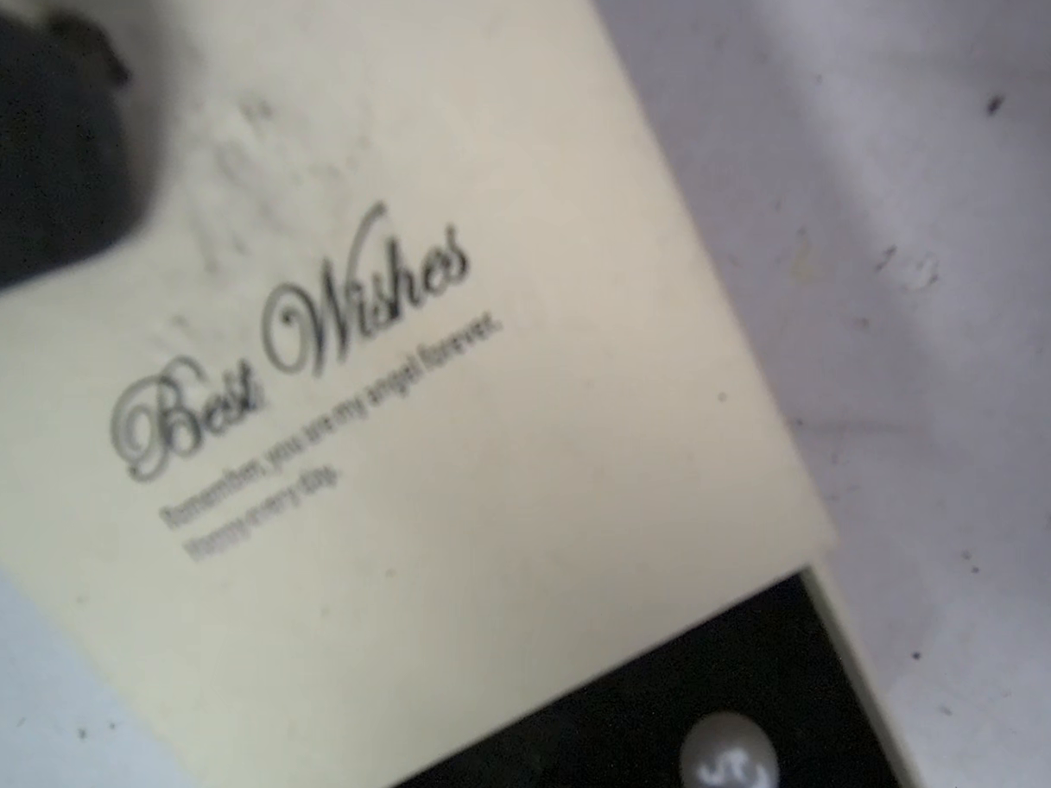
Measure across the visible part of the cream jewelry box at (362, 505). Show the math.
True size ≈ 8.1 cm
Edges: (73, 637), (741, 334)
Size in pixels = √((741 − 73)² + (637 − 334)²) = 734 px
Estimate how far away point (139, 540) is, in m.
0.064
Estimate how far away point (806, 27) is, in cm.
7.8
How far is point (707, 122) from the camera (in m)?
0.081
